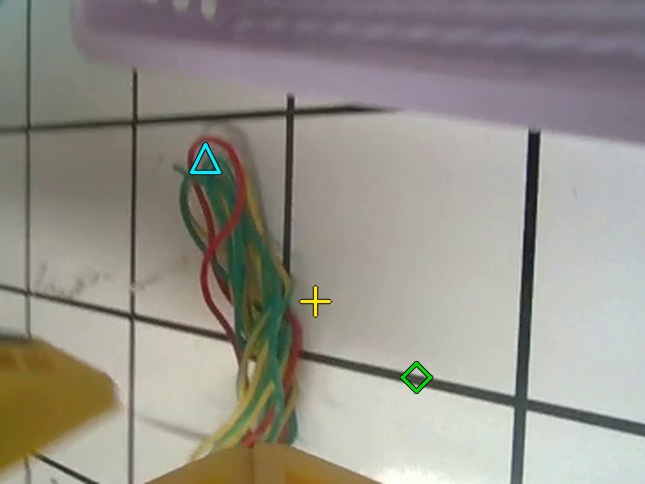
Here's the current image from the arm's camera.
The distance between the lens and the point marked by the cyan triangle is 12.5 inches.
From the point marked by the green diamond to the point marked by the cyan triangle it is 5.3 inches.
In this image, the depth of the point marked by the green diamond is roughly 10.4 inches.
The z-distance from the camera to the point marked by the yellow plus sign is 11.3 inches.
